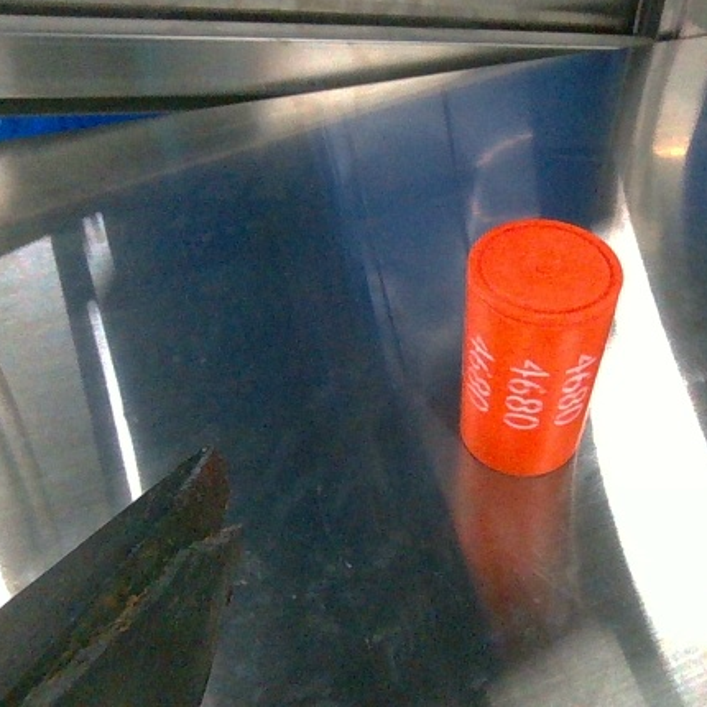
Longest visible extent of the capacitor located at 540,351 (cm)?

around 9.4 cm

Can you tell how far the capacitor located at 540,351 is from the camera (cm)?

About 20.1 cm from the camera.

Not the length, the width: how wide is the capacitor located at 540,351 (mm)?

44 mm

